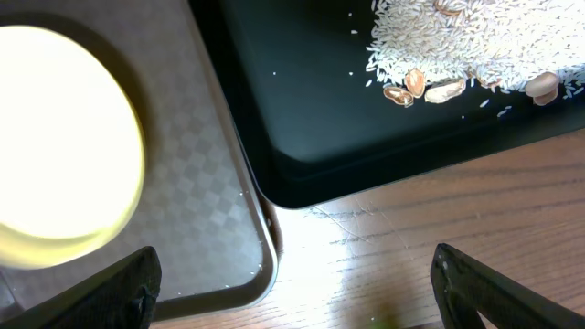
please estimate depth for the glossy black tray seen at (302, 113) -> 8.9 in.
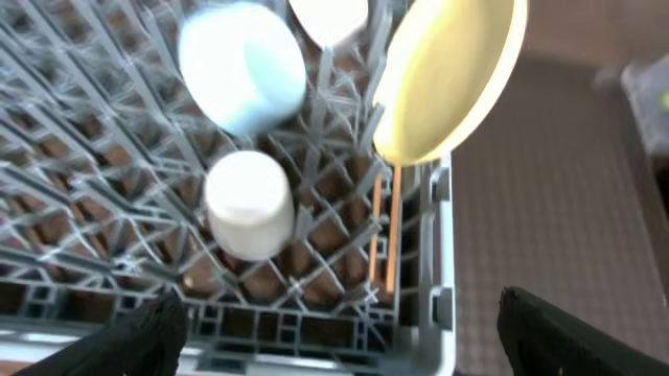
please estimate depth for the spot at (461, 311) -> 13.3 in.
